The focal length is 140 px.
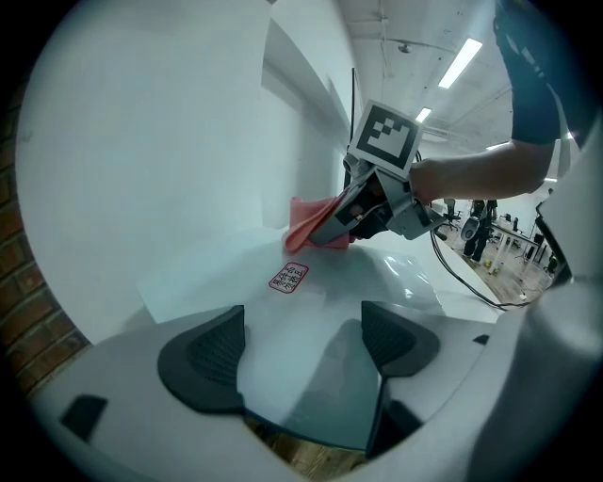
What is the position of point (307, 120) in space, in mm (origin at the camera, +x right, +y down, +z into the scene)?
(32, -815, 811)

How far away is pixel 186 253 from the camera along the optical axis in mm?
202

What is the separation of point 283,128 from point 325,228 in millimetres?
725

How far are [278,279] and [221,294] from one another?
5.3cm

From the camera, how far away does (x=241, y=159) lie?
0.262 metres

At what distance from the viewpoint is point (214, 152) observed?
204 mm

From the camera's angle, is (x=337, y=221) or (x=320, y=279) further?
(x=337, y=221)

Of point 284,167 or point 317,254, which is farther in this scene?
point 284,167

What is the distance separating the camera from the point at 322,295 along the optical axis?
11.6 cm

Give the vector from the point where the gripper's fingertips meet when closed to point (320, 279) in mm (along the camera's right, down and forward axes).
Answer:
(9, -16, 19)

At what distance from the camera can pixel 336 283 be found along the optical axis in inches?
4.92

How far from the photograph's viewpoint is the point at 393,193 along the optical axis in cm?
12.2

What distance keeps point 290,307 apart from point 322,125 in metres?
1.409

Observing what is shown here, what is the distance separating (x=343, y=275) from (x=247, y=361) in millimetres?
106

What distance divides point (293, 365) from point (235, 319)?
0.147 ft

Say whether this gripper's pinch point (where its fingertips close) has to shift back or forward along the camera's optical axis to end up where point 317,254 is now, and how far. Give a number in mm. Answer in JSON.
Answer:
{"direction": "forward", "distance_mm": 93}

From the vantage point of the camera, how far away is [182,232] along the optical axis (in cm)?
19.1

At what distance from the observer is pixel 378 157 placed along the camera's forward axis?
11.3 centimetres

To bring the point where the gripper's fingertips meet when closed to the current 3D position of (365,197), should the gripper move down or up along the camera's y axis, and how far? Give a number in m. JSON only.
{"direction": "up", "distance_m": 0.101}

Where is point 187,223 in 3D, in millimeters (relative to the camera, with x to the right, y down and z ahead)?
(-189, -26, 197)

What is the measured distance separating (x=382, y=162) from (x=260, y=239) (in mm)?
173

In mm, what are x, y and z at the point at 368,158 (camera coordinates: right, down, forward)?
(62, -77, 117)

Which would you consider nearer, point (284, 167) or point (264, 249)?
point (264, 249)

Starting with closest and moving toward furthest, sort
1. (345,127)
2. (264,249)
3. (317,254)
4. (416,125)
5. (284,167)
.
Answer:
1. (416,125)
2. (264,249)
3. (317,254)
4. (284,167)
5. (345,127)

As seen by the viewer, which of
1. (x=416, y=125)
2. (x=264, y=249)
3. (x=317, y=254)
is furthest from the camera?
(x=317, y=254)

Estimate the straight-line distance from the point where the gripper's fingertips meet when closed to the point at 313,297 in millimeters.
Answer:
6

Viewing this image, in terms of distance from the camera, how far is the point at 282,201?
791 mm
